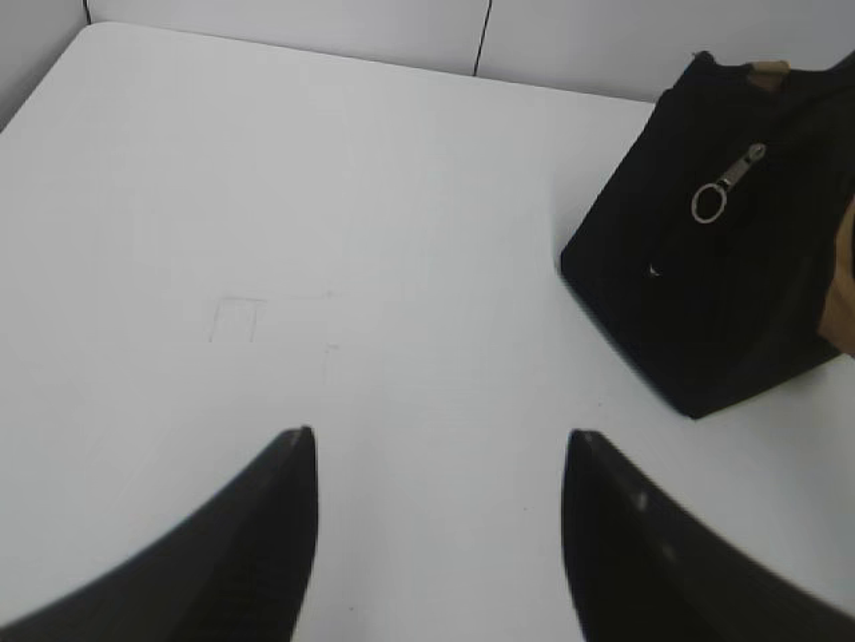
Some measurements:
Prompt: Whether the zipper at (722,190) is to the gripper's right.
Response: Yes

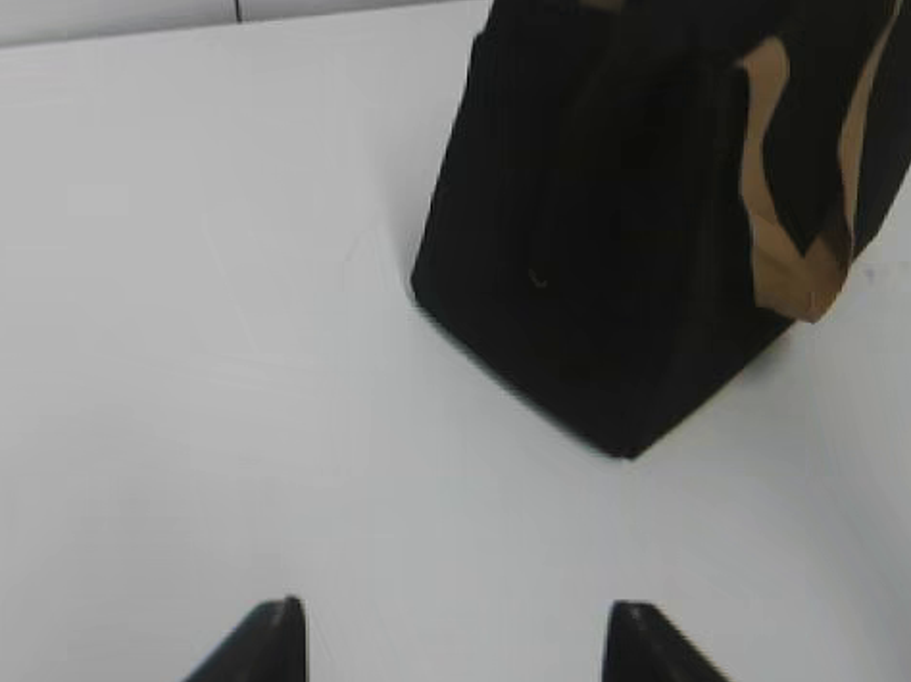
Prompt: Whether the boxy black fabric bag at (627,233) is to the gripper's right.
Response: Yes

